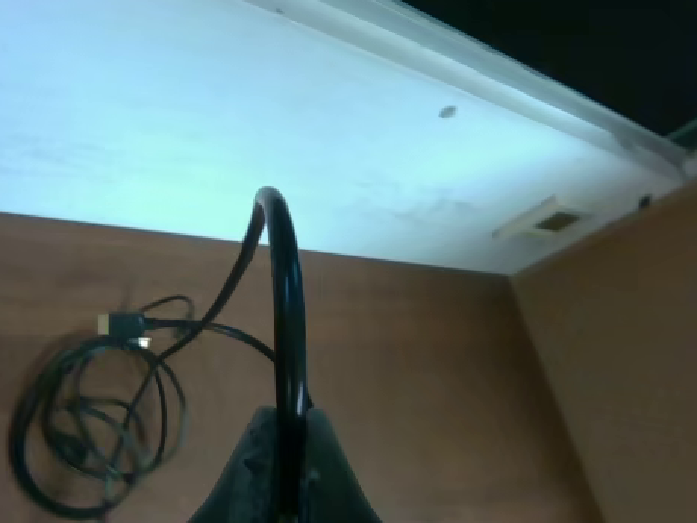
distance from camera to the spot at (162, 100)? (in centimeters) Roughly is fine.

45 cm

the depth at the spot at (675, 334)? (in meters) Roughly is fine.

0.87 m

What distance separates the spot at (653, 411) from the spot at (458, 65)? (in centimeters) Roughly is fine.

72 cm

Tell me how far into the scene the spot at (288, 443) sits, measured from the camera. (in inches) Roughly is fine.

3 in

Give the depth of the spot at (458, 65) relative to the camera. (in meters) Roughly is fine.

0.51 m

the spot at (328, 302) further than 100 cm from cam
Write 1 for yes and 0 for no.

0

